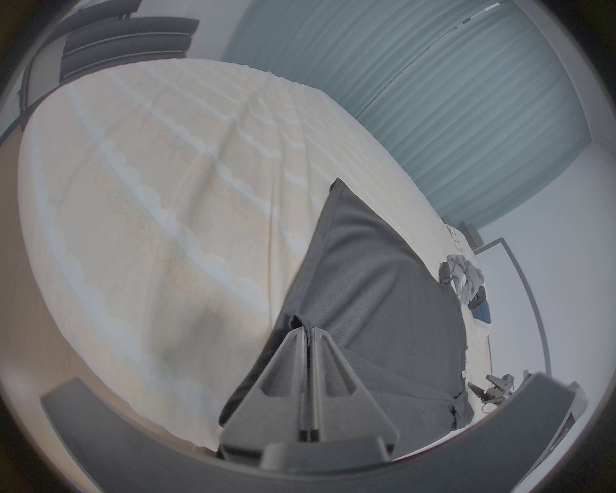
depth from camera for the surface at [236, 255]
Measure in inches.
Close to 4.8 in.

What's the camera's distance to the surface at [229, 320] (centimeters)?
About 9.9 cm from the camera.

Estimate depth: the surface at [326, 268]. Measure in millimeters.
The camera is 166 mm from the surface at [326, 268].

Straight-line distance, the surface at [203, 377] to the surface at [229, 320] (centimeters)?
Close to 4.0 cm.

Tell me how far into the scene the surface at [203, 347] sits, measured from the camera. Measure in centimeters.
Roughly 8.2 cm.

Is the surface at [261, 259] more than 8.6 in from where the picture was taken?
no

